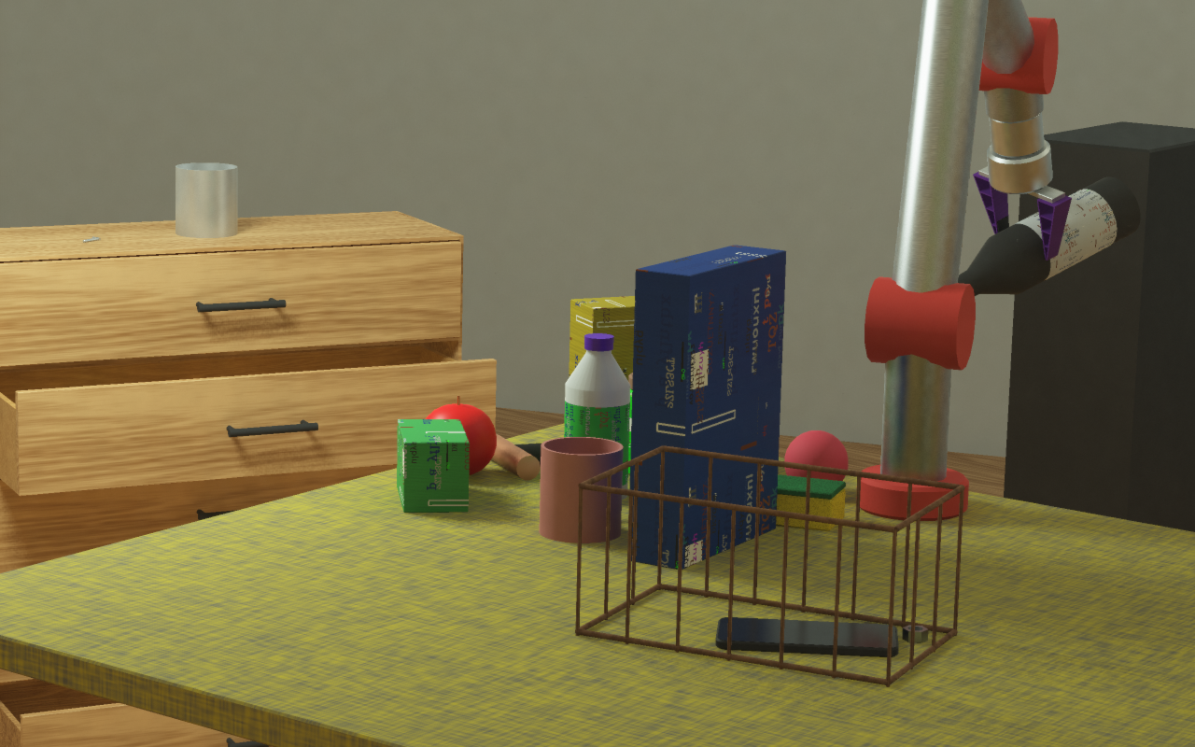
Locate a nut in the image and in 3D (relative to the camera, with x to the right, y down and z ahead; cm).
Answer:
(919, 634), at (27.6, 22.4, 243.3)

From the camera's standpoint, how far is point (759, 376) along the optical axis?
2.737 metres

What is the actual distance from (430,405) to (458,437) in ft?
3.822

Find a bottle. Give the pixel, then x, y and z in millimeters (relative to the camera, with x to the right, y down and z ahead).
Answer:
(1081,238), at (574, -160, 3362)

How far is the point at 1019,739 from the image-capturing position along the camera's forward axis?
219.0 centimetres

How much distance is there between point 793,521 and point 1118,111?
3.362m

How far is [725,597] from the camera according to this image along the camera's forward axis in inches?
100.37

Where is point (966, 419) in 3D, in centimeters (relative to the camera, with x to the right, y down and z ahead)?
(80.9, 10.1, 620.3)

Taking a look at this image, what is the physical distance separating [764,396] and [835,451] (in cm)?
20.2

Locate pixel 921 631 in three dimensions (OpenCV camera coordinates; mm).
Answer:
(279, 222, 2434)

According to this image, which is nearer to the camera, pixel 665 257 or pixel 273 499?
pixel 273 499

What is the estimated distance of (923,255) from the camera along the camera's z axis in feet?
9.314

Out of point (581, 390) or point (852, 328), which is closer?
point (581, 390)

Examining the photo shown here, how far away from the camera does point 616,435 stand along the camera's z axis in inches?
113.75

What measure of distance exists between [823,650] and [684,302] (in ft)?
1.247

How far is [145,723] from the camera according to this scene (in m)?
3.915

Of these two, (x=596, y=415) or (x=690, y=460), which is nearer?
(x=690, y=460)

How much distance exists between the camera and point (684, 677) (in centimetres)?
232.4

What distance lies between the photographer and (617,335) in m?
3.110
